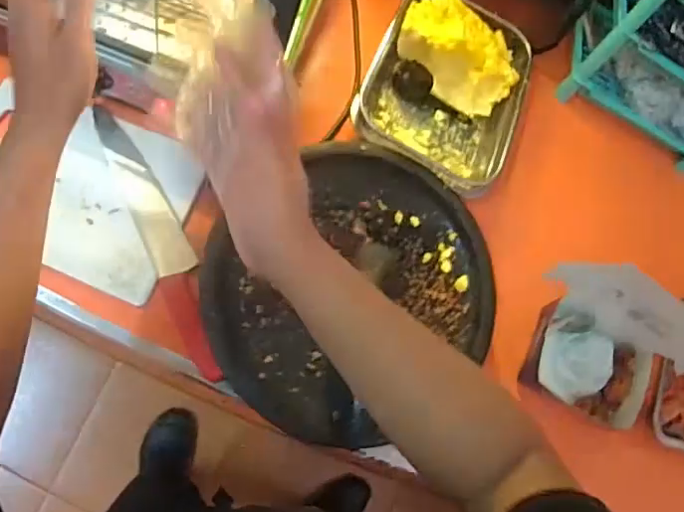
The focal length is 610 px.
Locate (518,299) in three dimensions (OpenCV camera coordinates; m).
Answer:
(0.239, 0.060, 0.793)

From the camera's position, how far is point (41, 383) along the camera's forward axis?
52.68 inches

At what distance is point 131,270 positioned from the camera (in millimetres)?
668

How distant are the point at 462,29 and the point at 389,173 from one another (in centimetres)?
25.1

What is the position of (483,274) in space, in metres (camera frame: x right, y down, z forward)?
(0.175, 0.026, 0.737)

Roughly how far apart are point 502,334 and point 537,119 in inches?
12.31

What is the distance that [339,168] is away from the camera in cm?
73.2

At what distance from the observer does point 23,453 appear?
1.33 meters

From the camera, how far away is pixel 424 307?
0.73 m

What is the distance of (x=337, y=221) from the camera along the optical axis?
725 millimetres

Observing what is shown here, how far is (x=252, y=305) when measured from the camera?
0.67 m

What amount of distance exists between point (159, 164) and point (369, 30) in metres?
0.37

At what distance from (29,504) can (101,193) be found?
1.01 metres

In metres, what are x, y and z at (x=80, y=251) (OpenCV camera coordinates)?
(-0.298, -0.002, 0.656)

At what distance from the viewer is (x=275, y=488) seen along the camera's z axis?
1366mm

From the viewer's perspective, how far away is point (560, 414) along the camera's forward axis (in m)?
0.75
